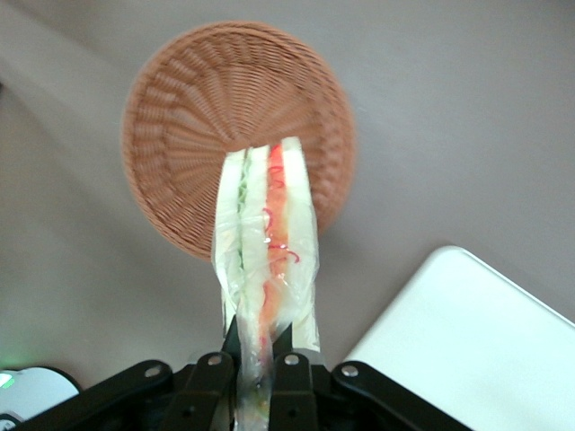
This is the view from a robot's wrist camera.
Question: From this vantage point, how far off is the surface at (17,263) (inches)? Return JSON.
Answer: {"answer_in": 21.9}

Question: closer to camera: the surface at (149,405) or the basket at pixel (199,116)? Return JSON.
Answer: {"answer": "surface at (149,405)"}

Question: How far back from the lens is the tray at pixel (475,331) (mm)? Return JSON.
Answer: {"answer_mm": 487}

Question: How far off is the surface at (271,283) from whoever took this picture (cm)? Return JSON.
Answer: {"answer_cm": 14.0}

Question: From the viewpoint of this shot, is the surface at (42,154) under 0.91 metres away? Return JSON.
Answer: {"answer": true}

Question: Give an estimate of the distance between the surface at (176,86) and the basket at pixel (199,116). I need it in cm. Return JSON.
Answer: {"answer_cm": 4.5}

